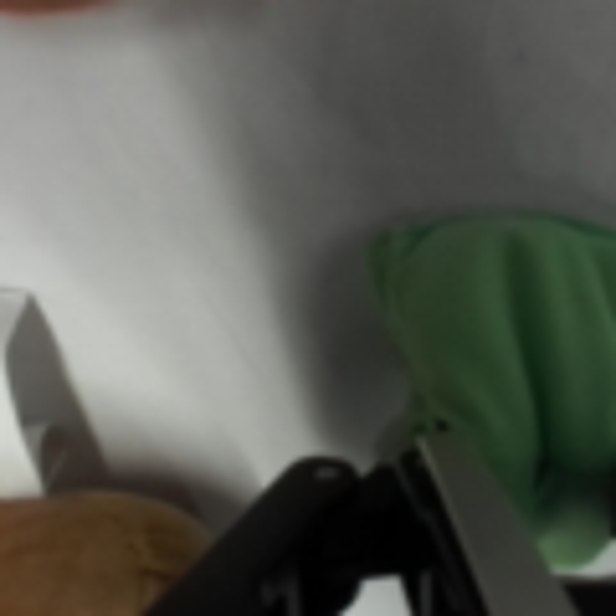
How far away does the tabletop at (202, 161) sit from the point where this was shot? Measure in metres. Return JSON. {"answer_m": 0.152}
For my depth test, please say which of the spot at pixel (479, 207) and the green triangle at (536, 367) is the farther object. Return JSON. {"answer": "spot at pixel (479, 207)"}
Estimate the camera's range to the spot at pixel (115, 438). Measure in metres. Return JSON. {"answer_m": 0.178}
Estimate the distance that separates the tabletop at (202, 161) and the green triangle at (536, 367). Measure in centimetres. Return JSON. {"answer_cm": 9.0}
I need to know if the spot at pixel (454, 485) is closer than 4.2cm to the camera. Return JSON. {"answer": false}
